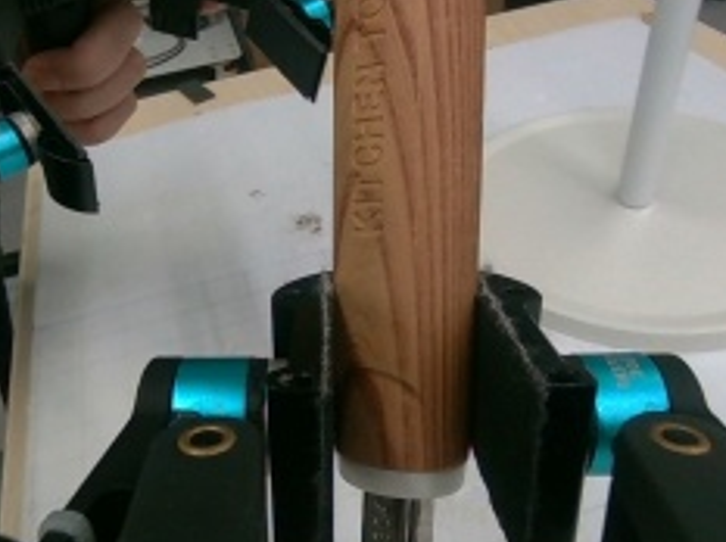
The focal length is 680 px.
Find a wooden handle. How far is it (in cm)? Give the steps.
Pixel: (409, 1)
Opposite edges: (335, 200), (478, 203)
Apparent size = sqrt((478 - 335)^2 + (203 - 200)^2) = 143 px
True size: about 2.0 cm
Depth = focal length * true size / apparent size = 680 * 2.0 / 143 = 9.5 cm
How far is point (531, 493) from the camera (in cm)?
7.6
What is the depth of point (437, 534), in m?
0.264
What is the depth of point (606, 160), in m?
0.411
